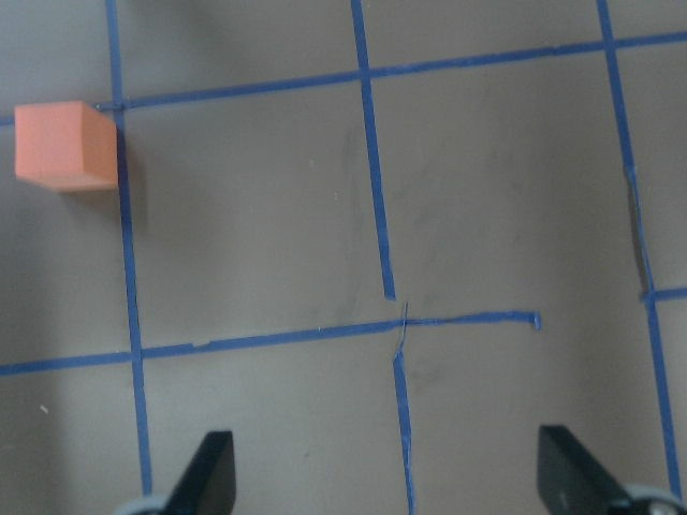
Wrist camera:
Query: To get the orange block straight ahead of the gripper, up or down in its camera view?
Result: up
Query: Do I correct left or right to get aligned with the orange block?
Result: left
Query: How far is the orange block from where the picture was taken? Roughly is fine.
Result: 421 mm
